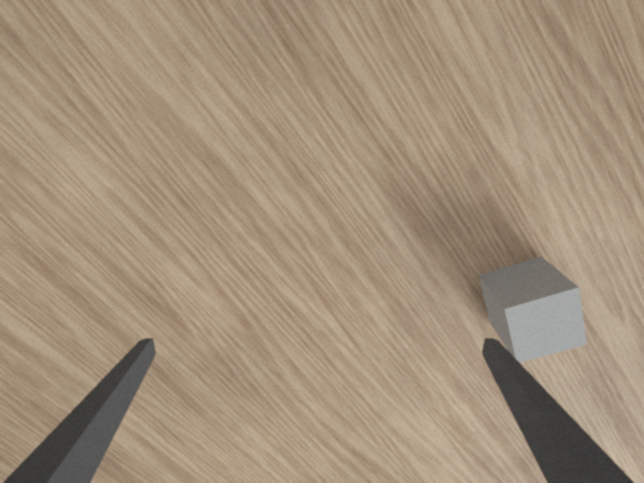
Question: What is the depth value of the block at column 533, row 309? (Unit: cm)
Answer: Close to 13 centimetres.

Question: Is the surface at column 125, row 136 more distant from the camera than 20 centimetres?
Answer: no

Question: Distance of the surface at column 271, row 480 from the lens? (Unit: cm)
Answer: Approximately 20 centimetres.

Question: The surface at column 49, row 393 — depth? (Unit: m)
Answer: That's 0.18 metres.

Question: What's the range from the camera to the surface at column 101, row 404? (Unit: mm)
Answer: 68 millimetres or so.

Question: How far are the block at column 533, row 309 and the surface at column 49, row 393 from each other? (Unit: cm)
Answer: They're about 21 centimetres apart.

